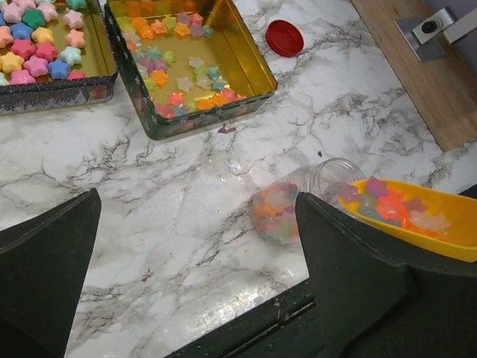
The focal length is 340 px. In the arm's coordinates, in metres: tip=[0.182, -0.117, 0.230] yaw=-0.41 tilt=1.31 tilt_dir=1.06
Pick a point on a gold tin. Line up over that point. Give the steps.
Gold tin: at (231, 50)
Spot straight below the gripper: (129, 259)
Gap right in the picture ≈ 0.113 m
Gap up in the picture ≈ 0.288 m
Picture right, in the arm's axes = (cos(yaw), sin(yaw)) = (cos(-0.41), sin(-0.41)) = (0.917, -0.399)
Picture up, in the arm's axes = (-sin(yaw), cos(yaw)) = (0.399, 0.917)
Move = gap right × picture right + gap up × picture up = 0.113 × (0.917, -0.399) + 0.288 × (0.399, 0.917) = (0.219, 0.219) m
Target = tip + move = (0.182, -0.117) + (0.219, 0.219) = (0.401, 0.102) m
Distance to move = √(0.219² + 0.219²) = 0.310 m
Lined up before the move (within 0.02 m)? 0.310 ≥ 0.02, so no
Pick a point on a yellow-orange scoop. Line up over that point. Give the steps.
Yellow-orange scoop: at (468, 219)
Spot straight below the gripper: (129, 259)
Gap right in the picture ≈ 0.251 m
Gap up in the picture ≈ 0.020 m
Picture right, in the arm's axes = (cos(yaw), sin(yaw)) = (cos(-0.41), sin(-0.41)) = (0.917, -0.399)
Picture up, in the arm's axes = (-sin(yaw), cos(yaw)) = (0.399, 0.917)
Move = gap right × picture right + gap up × picture up = 0.251 × (0.917, -0.399) + 0.020 × (0.399, 0.917) = (0.238, -0.082) m
Target = tip + move = (0.182, -0.117) + (0.238, -0.082) = (0.420, -0.199) m
Distance to move = √(0.238² + (-0.082)²) = 0.252 m
Lined up before the move (within 0.02 m)? 0.252 ≥ 0.02, so no
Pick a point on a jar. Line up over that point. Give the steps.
Jar: at (272, 204)
Spot straight below the gripper: (129, 259)
Gap right in the picture ≈ 0.141 m
Gap up in the picture ≈ 0.056 m
Picture right, in the arm's axes = (cos(yaw), sin(yaw)) = (cos(-0.41), sin(-0.41)) = (0.917, -0.399)
Picture up, in the arm's axes = (-sin(yaw), cos(yaw)) = (0.399, 0.917)
Move = gap right × picture right + gap up × picture up = 0.141 × (0.917, -0.399) + 0.056 × (0.399, 0.917) = (0.152, -0.005) m
Target = tip + move = (0.182, -0.117) + (0.152, -0.005) = (0.334, -0.122) m
Distance to move = √(0.152² + (-0.005)²) = 0.152 m
Lined up before the move (within 0.02 m)? 0.152 ≥ 0.02, so no
